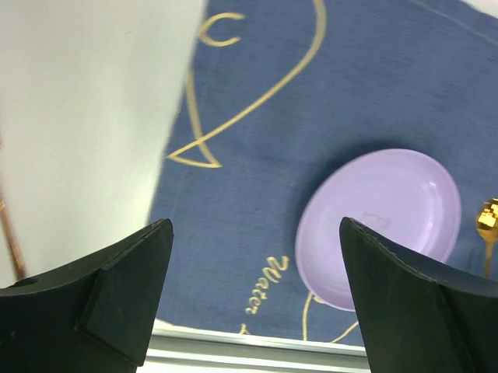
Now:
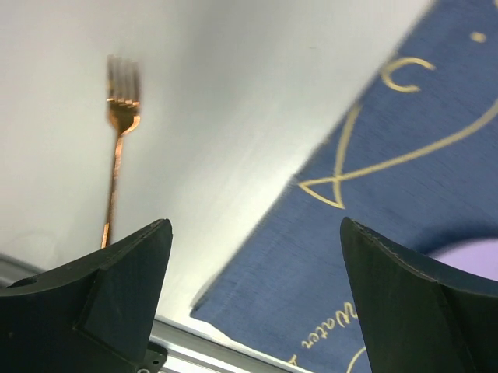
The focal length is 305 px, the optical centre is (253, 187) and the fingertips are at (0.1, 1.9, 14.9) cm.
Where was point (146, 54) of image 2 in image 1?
out of view
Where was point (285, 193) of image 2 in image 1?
[160, 168]
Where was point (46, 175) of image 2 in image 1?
out of view
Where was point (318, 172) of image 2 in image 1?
[181, 140]
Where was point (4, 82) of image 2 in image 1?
out of view
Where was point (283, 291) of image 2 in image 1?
[202, 262]
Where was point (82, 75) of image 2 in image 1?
out of view
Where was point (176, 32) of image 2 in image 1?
out of view
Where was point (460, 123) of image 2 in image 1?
[293, 59]
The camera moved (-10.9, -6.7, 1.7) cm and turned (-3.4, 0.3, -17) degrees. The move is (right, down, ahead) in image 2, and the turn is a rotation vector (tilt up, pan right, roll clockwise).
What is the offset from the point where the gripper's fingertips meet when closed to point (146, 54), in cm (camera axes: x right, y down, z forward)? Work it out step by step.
Match in image 1: out of view, so can't triangulate
Depth ≈ 22.4 cm
Right of the camera = (x - centre x) * depth / focal length = (146 - 253) * 22.4 / 305 = -7.9 cm
Down from the camera = (y - centre y) * depth / focal length = (54 - 187) * 22.4 / 305 = -9.8 cm
Offset = (right, down, depth) - fingertips = (-7.9, -9.8, 22.4) - (0.1, 1.9, 14.9) = (-8.0, -11.7, 7.5) cm
If I closed now, would that point be between the fingertips? no
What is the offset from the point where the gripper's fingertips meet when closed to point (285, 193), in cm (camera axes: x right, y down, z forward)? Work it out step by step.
Match in image 1: (160, 168)
Lens distortion: small
Without the rotation = (160, 168) rotated by (3.4, -0.3, 17) degrees = (170, 123)
Disparity in x = 170 - 285 = -115 px
Pixels from centre = 170 - 253 = -83 px
Depth = (focal length * move right - pixels from centre * move ahead) / disparity = (305 * (-10.9) - (-83) * 1.7) / (-115) = (-3324.5 - (-141.1)) / (-115) = -3183.4 / (-115) = 27.7 cm
Right of the camera = (x - centre x) * depth / focal length = (285 - 253) * 27.7 / 305 = 2.9 cm
Down from the camera = (y - centre y) * depth / focal length = (193 - 187) * 27.7 / 305 = 0.5 cm
Offset = (right, down, depth) - fingertips = (2.9, 0.5, 27.7) - (0.1, 1.9, 14.9) = (2.8, -1.4, 12.8) cm
If I closed now, would that point be between the fingertips? no
